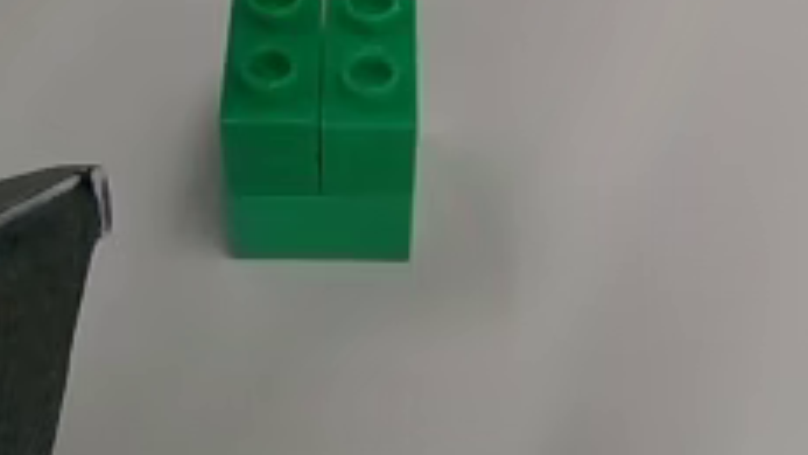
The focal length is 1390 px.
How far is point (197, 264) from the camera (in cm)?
23.0
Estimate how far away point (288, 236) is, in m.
0.227
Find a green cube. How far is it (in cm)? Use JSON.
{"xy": [369, 85], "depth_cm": 20.6}
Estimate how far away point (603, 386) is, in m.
0.220
